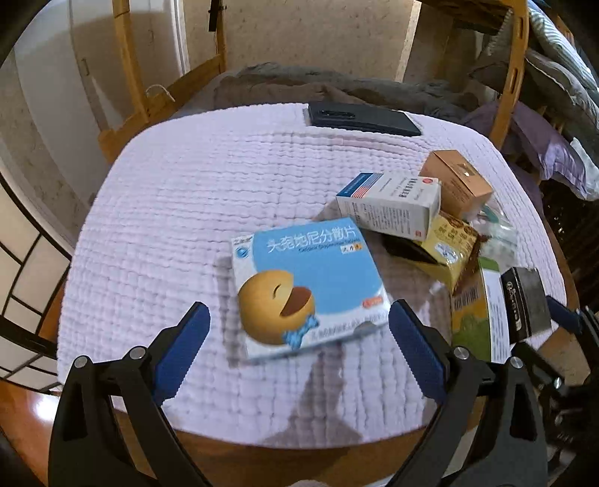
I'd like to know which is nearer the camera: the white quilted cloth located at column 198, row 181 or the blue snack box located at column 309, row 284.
The blue snack box, I think.
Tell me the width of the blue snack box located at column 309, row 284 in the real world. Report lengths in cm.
8.6 cm
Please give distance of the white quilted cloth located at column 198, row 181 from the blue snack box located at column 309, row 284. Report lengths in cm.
It comes to 15.3 cm.
